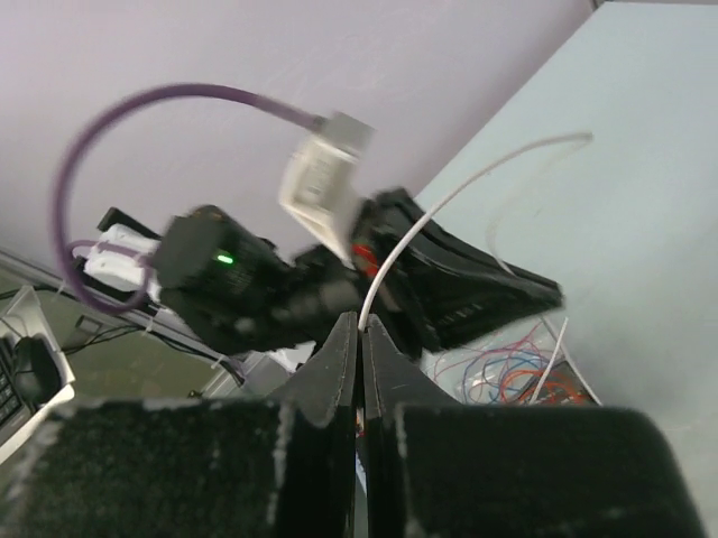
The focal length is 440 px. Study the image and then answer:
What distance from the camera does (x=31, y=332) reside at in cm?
67.4

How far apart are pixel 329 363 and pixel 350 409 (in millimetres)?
24

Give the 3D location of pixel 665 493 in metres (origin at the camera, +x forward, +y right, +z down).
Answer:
(0.028, 0.020, 0.015)

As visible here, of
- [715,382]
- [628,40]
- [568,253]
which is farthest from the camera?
[628,40]

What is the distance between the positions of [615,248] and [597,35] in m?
0.445

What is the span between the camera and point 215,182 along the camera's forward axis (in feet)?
2.475

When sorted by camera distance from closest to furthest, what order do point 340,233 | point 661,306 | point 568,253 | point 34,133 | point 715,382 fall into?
point 340,233 → point 715,382 → point 661,306 → point 568,253 → point 34,133

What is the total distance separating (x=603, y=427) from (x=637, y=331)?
532 millimetres

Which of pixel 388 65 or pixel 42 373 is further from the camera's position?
pixel 388 65

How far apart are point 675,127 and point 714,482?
43.3cm

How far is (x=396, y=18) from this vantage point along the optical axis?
721 mm

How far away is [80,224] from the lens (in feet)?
2.340

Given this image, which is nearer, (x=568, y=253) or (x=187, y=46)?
(x=568, y=253)

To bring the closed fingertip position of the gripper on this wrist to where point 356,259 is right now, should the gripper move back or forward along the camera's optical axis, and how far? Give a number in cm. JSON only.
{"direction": "forward", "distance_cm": 9.5}

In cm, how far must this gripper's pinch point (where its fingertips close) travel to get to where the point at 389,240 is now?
10.3

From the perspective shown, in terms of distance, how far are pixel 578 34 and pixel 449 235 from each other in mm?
729

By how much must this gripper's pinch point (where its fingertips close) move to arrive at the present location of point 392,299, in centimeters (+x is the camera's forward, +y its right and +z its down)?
(10.3, 2.0, 0.2)

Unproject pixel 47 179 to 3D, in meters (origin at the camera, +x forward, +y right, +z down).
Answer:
(0.661, -0.473, -0.131)

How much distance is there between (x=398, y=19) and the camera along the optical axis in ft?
2.370

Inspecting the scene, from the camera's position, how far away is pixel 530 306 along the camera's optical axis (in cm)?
26.6

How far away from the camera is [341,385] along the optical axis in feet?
0.278

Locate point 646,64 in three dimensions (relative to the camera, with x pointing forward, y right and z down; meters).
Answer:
(0.646, 0.434, -0.303)

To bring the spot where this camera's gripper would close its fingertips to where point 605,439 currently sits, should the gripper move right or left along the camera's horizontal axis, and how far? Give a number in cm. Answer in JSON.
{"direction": "right", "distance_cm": 1.9}

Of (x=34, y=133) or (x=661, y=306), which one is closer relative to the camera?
(x=661, y=306)

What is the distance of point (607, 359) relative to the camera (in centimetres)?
47.9

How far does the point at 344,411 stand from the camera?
0.231 feet

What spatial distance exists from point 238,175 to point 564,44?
2.105 feet
